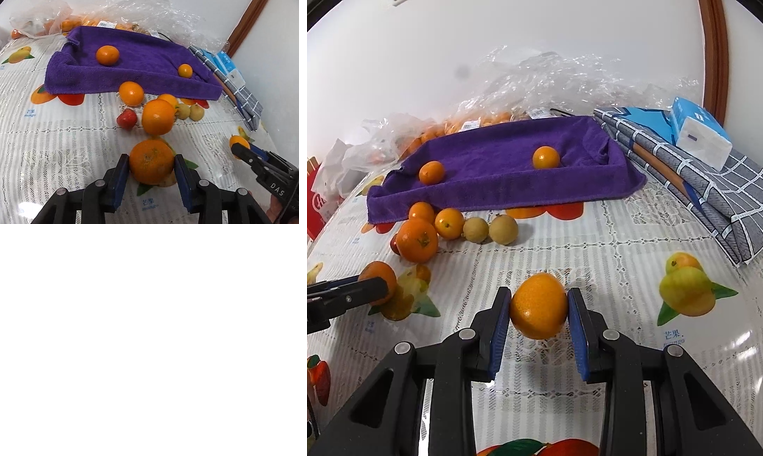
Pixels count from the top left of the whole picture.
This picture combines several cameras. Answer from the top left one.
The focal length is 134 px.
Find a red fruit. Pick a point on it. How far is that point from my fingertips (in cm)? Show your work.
Where the fingertips would meet: pixel (151, 158), depth ≈ 13.1 cm
Red fruit: pixel (128, 118), depth ≈ 14.5 cm
Ahead = object depth - fingertip depth = 14.5 - 13.1 = 1.4 cm
Right of the fingertips ≈ -2.6 cm
Down from the fingertips ≈ -4.0 cm
Distance = √(ahead² + right² + down²) = √(1.4² + (-2.6)² + (-4.0)²) = 5.0 cm
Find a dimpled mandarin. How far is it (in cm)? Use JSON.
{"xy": [151, 161], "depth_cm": 10.5}
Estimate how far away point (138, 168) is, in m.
0.105
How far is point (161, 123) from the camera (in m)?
0.142
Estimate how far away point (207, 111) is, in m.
0.257
